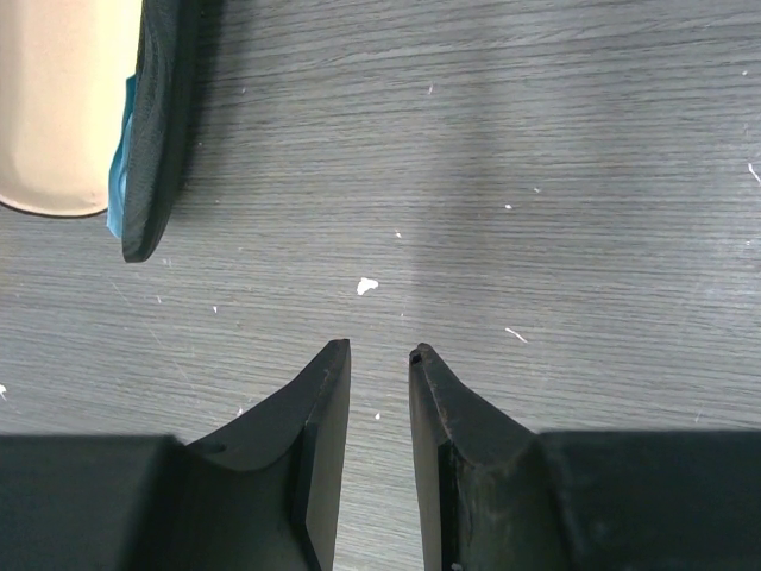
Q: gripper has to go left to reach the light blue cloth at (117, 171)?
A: yep
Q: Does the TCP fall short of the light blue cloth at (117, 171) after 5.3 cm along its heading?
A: yep
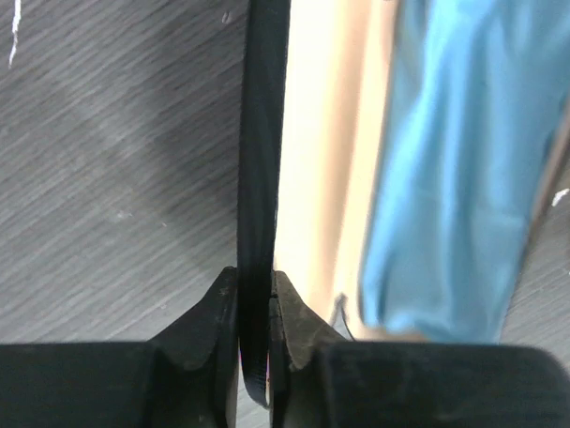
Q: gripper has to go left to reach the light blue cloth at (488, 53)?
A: nope
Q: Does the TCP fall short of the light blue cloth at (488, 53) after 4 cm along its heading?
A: yep
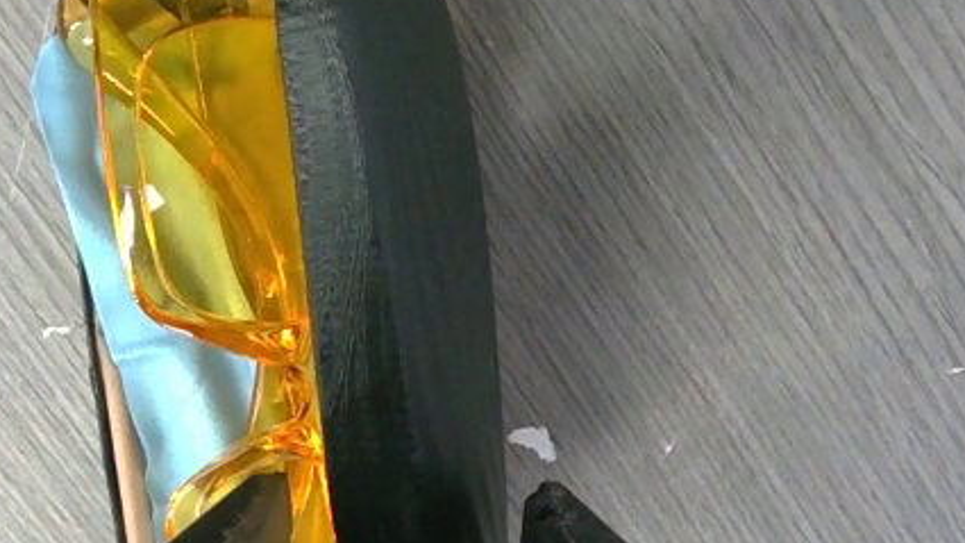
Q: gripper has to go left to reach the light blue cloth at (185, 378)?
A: yep
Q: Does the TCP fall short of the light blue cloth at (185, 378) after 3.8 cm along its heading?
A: nope
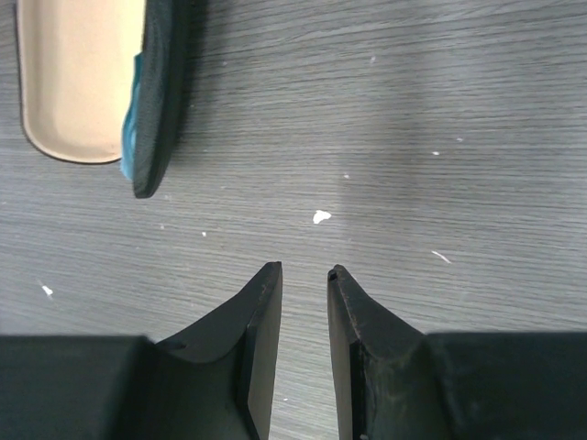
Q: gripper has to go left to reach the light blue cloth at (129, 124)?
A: yep
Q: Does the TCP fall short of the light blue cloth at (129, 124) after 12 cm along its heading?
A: nope
